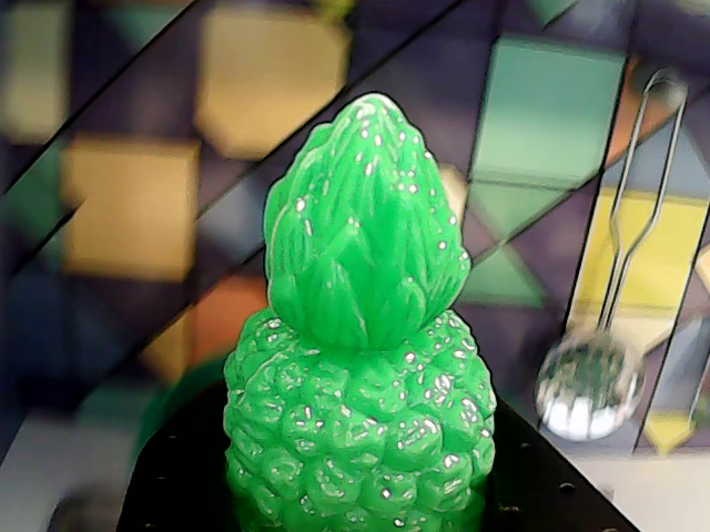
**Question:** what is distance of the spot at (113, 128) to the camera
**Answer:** ~26.5 cm

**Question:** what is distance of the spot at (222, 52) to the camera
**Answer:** ~25.7 cm

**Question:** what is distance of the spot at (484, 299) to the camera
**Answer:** ~29.9 cm

